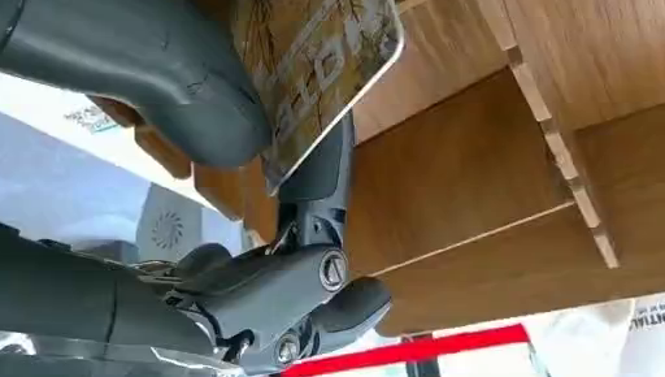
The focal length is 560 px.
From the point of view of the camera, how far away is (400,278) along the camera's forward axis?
252 mm

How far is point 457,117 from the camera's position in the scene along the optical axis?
8.78 inches

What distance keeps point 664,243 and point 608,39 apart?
0.256 feet

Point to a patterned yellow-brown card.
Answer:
[320,42]

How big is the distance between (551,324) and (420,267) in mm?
677

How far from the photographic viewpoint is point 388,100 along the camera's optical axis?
225mm

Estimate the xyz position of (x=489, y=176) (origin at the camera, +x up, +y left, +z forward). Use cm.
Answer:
(0.5, -5.8, 21.4)

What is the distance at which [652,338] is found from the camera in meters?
0.795

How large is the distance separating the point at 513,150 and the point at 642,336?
71.7cm

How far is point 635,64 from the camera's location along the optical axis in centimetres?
20.7

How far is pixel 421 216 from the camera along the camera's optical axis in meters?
0.223

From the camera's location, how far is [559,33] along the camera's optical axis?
0.195 metres

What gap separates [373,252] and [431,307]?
0.125ft

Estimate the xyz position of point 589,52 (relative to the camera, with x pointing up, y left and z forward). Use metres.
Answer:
(0.048, -0.090, 0.202)

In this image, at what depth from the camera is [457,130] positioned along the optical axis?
222mm
